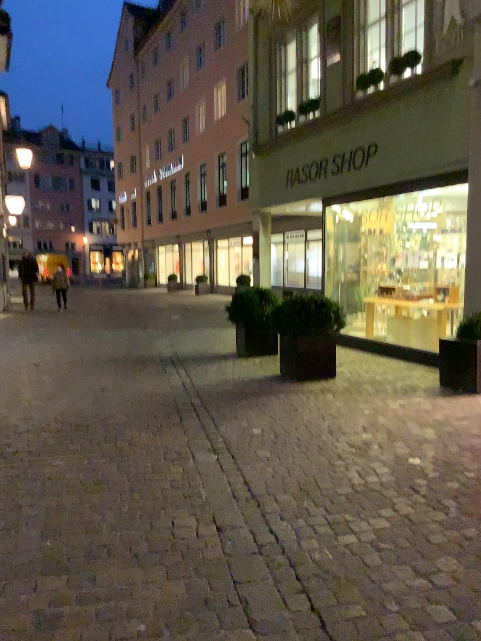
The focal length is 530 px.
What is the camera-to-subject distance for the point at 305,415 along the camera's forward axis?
4.53 m

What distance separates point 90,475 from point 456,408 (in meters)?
3.16

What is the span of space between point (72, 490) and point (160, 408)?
1802 millimetres

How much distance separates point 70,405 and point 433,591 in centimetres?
355

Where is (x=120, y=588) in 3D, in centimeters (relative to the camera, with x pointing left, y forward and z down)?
(47, 211, 109)

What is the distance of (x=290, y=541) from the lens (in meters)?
2.50

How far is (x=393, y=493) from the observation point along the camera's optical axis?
2988 millimetres

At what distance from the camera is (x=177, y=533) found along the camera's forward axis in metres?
2.55

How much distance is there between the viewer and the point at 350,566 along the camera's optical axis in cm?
229

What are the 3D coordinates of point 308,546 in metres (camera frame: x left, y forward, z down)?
(-0.32, 2.45, 1.08)

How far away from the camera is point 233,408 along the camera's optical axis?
4785 millimetres

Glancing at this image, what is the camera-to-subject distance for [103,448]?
3707mm

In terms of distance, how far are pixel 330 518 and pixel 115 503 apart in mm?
1141

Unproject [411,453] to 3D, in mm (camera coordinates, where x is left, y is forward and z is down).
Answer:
(-1159, 3590, 946)

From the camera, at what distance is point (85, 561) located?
2.30m

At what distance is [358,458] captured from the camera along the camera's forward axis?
3533 mm

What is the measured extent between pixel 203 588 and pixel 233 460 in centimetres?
141
